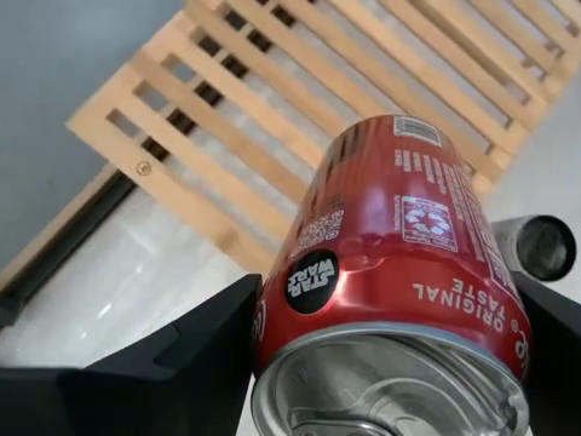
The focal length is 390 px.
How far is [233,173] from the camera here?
0.28m

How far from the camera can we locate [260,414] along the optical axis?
78 millimetres

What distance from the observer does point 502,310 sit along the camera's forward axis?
2.62 inches

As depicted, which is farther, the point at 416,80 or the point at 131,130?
the point at 416,80

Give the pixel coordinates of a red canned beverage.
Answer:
(406, 242)

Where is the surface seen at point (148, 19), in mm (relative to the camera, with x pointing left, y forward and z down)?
(450, 1305, -634)

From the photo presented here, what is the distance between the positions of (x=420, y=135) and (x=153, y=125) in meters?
0.20

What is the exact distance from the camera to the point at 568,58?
0.975ft

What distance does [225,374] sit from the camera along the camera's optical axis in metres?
0.08

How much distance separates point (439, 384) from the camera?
0.06 meters

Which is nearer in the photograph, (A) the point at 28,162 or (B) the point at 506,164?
(B) the point at 506,164

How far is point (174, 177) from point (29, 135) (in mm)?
1208

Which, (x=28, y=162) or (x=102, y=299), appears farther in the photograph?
(x=28, y=162)

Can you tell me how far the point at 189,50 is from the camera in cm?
27.5

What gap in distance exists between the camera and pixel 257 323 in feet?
0.27

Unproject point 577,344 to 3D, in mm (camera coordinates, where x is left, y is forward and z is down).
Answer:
(-49, 62, 22)

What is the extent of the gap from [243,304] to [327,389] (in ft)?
0.09

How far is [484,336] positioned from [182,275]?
1.285 ft
